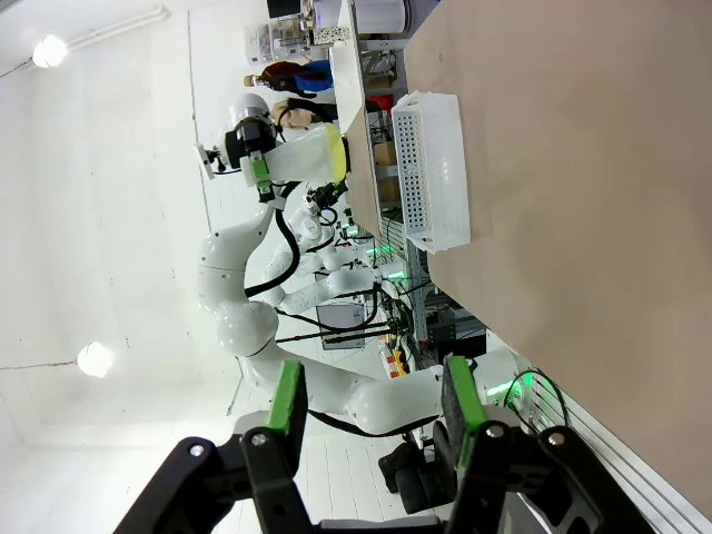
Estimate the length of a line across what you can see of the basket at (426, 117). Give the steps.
Physical size ≈ 27.5 cm
Opposite edges: (423, 94), (440, 250)
Apparent size = sqrt((440 - 423)^2 + (250 - 94)^2) = 157 px
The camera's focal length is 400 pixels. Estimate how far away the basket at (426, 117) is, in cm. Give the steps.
Distance = focal length * physical size / apparent size = 400 * 27.5 / 157 = 70.1 cm
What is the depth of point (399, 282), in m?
1.980
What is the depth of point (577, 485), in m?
0.079
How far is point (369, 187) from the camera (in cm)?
179.7
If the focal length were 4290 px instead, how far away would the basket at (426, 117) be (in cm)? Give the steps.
Distance = focal length * physical size / apparent size = 4290 * 27.5 / 157 = 751.4 cm
